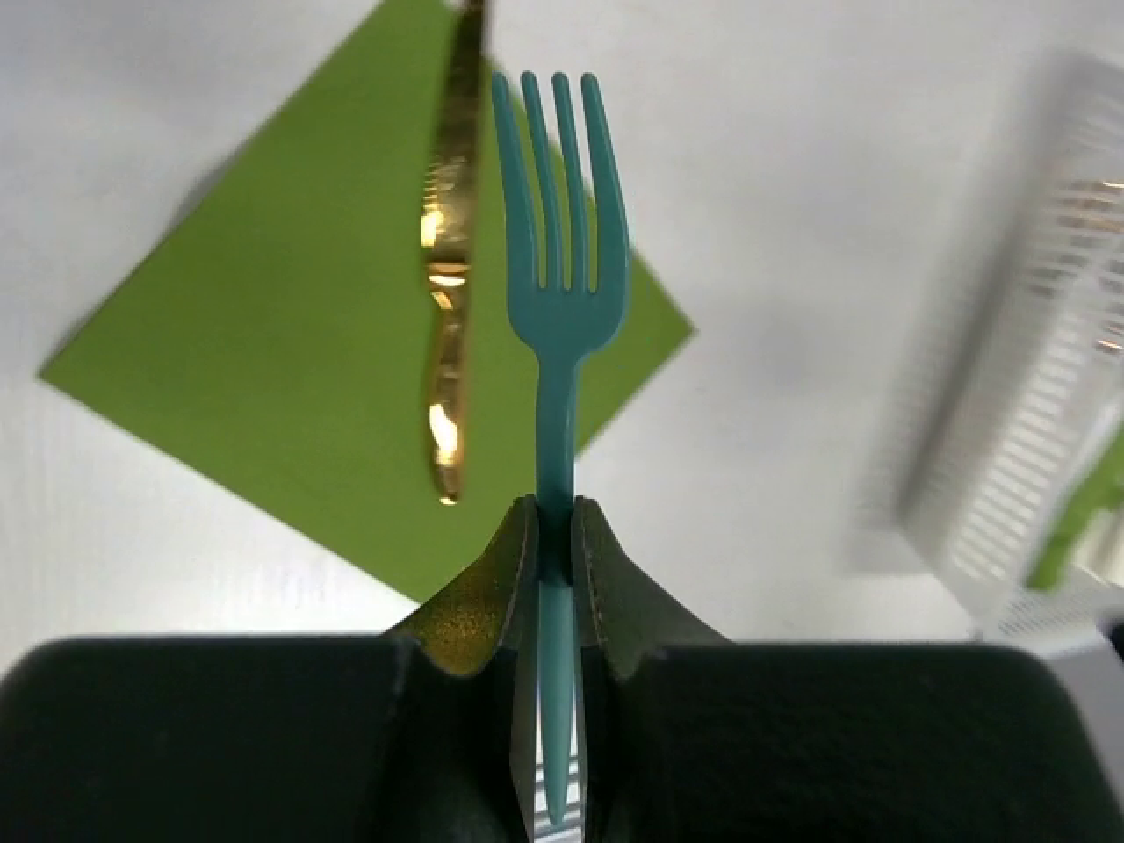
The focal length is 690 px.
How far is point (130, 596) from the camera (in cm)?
28.2
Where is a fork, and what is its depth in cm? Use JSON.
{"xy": [564, 320], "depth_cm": 12.6}
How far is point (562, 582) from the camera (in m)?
0.129
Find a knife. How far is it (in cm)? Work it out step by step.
Position in the image: (450, 176)
Edge pixels: (423, 250), (469, 253)
Span in the image = √((469 - 423)² + (253 - 250)²) = 46 px
True span ≈ 1.9 cm
Distance = focal length · true span / span in the image = 690 · 1.9 / 46 = 28.5 cm
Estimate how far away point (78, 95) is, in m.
0.212
